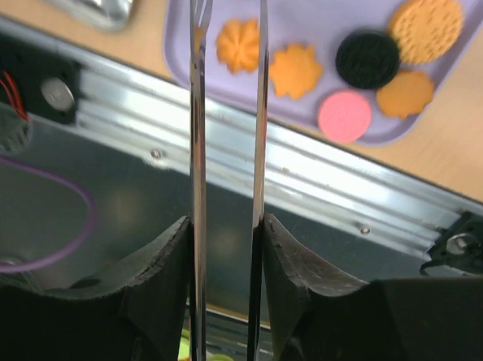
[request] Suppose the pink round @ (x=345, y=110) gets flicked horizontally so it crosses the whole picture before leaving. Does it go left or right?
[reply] Left.
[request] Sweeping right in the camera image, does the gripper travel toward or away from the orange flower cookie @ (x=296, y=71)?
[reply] Toward.
